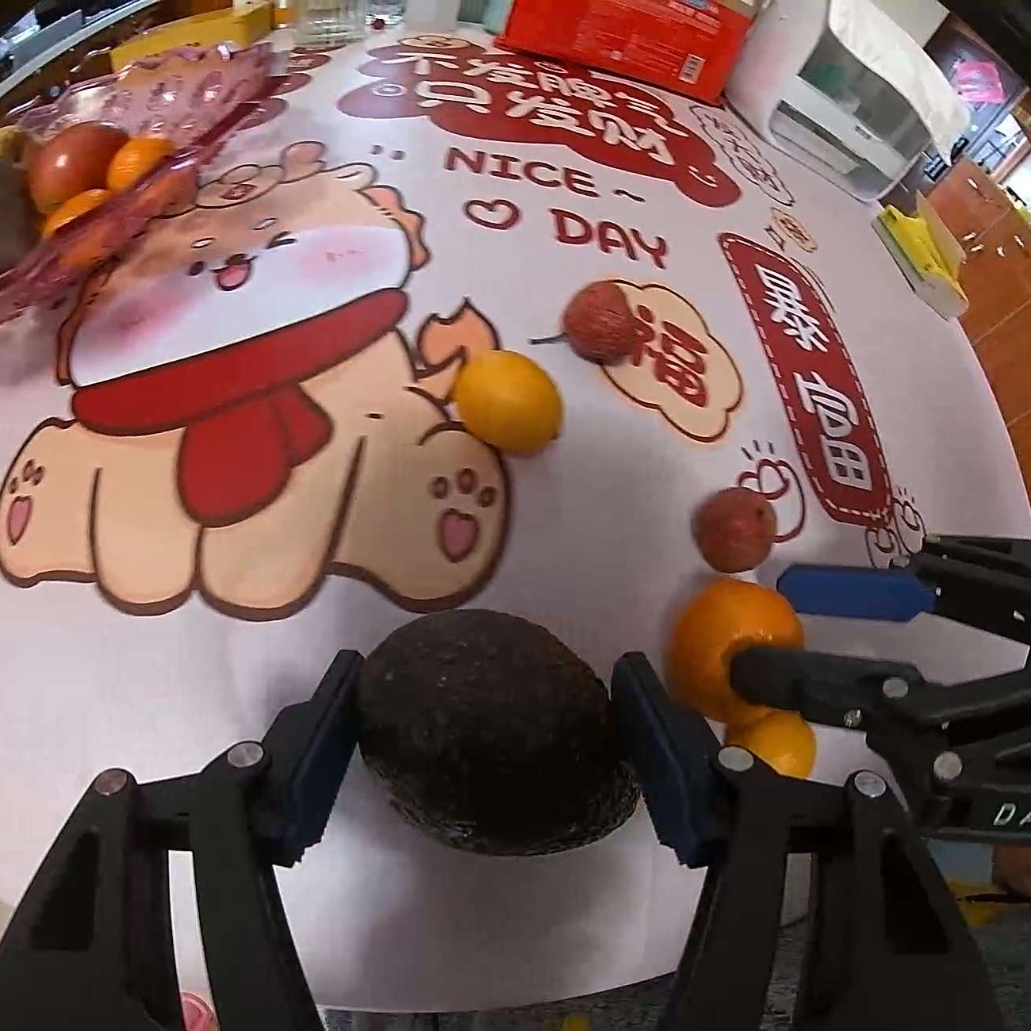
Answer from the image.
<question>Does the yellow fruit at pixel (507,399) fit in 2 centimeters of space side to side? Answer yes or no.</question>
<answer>No.</answer>
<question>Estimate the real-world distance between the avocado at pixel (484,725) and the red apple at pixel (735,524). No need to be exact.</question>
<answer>12 centimeters.</answer>
